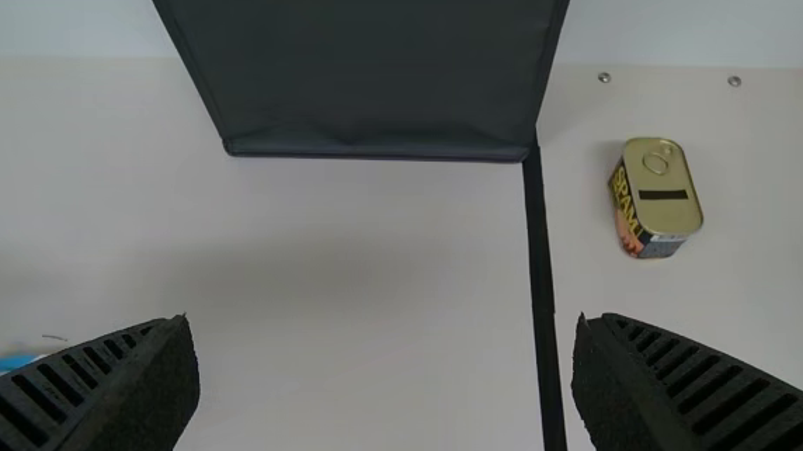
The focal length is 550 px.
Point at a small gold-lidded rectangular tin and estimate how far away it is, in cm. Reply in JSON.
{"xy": [653, 190], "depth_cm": 46.7}
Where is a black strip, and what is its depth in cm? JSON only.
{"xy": [534, 197], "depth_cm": 51.4}
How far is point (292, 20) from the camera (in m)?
0.398
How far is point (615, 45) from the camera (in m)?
0.570
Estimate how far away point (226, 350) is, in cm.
44.7
